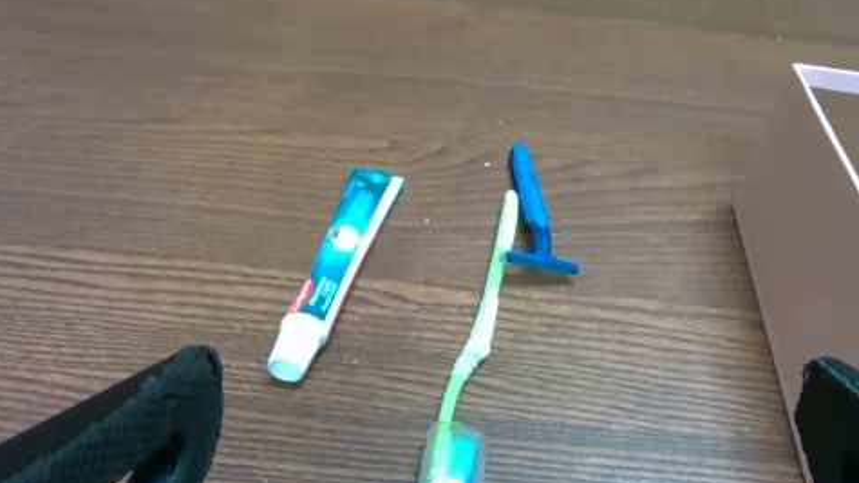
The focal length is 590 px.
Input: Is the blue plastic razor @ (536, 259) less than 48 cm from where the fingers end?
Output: yes
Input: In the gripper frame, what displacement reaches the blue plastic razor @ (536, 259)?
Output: right by 1.1 cm, down by 10.9 cm, forward by 19.2 cm
